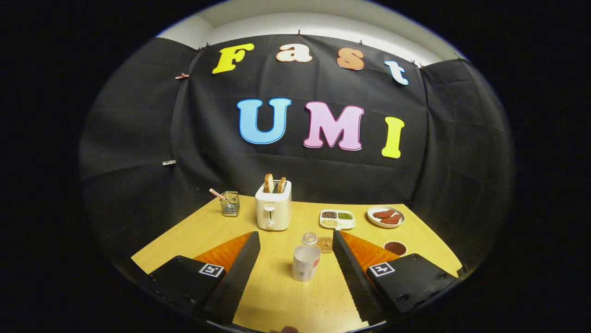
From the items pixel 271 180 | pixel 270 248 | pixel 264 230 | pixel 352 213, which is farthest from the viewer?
pixel 352 213

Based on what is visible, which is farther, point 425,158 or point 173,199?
point 425,158

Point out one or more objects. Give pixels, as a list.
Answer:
- wooden bench [277,296]

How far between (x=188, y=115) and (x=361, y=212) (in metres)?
1.254

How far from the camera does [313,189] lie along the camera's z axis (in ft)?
2.952

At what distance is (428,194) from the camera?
848 millimetres

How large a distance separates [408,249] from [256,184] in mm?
844

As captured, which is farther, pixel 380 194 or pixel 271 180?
pixel 380 194

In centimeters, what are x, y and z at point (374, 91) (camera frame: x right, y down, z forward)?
(49.9, -61.9, 77.8)

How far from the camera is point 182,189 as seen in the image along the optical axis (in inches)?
31.65

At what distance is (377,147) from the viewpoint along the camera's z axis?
2.819 feet

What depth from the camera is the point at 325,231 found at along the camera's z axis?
545 mm

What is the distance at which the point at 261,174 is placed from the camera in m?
0.858

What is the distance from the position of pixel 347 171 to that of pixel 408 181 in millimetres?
550

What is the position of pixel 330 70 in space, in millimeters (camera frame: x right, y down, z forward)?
(199, -746, 741)

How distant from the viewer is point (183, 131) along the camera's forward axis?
763 millimetres

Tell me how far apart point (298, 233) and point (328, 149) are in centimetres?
55.5

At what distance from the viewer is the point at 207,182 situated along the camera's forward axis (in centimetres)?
83.1
